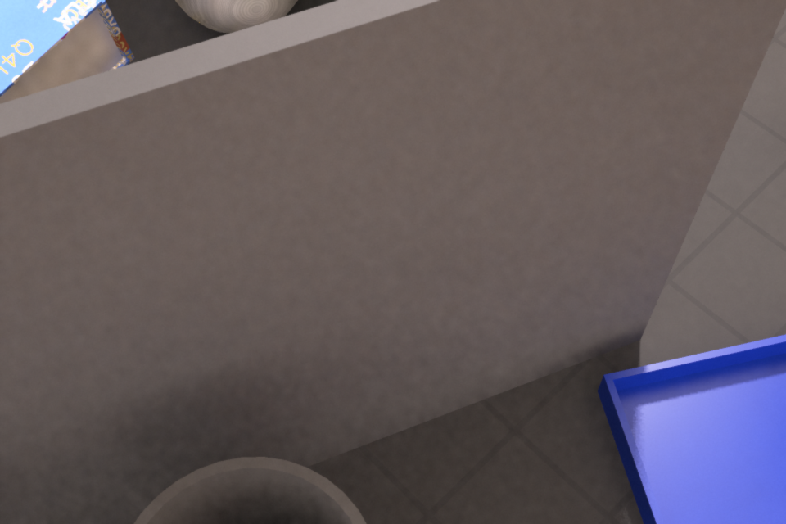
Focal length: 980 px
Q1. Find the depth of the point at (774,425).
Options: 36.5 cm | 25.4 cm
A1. 36.5 cm

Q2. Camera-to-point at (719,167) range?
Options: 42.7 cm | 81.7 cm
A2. 42.7 cm

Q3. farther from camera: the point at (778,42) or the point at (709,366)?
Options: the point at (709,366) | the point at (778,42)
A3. the point at (778,42)

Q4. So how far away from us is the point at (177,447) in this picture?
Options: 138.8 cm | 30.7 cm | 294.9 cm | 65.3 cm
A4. 30.7 cm

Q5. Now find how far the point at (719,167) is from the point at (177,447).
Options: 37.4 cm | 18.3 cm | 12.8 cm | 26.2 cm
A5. 26.2 cm

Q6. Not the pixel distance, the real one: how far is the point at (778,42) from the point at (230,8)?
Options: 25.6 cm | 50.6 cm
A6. 25.6 cm

